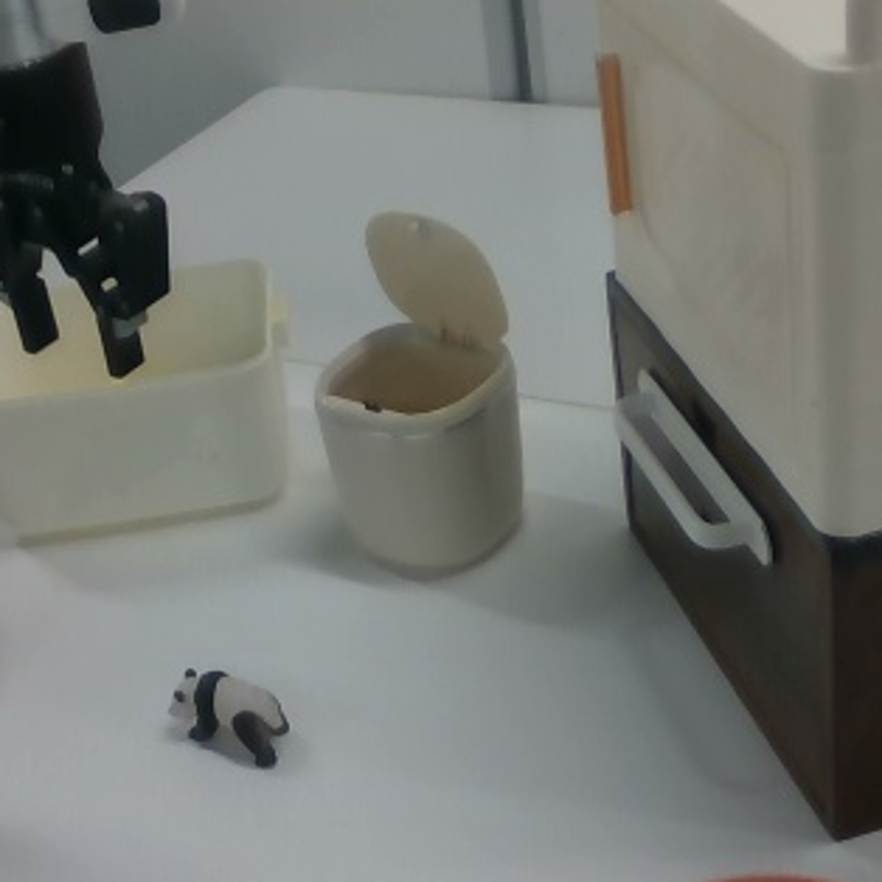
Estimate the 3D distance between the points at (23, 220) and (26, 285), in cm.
5.5
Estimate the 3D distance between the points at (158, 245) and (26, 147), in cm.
7.9
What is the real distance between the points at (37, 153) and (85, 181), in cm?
2.9
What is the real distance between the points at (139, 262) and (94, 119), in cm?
7.1
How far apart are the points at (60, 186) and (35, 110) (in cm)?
4.5
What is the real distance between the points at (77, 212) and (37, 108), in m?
0.057
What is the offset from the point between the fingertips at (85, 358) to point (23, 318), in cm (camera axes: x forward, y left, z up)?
-0.5, 3.2, 2.0
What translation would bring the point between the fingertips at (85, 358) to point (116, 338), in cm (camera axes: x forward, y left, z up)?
-3.5, -2.4, 0.7
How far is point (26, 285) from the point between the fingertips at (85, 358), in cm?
4.9
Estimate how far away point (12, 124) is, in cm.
79.3
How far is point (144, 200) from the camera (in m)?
0.824
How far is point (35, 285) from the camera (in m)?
0.905
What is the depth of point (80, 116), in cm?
81.0
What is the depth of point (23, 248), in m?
0.880
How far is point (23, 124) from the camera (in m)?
0.794
